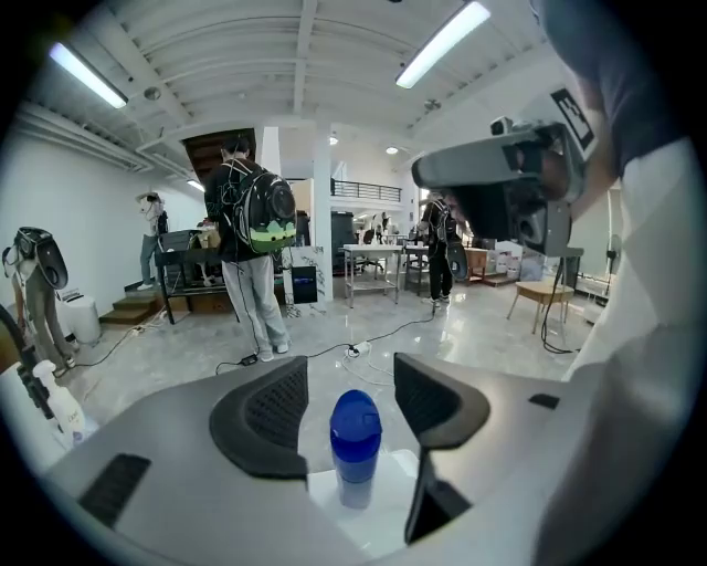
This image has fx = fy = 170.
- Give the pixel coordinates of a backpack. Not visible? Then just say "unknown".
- column 268, row 213
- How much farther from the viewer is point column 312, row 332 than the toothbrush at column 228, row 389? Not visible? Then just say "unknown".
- unknown
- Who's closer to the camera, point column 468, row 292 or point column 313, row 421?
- Point column 313, row 421.
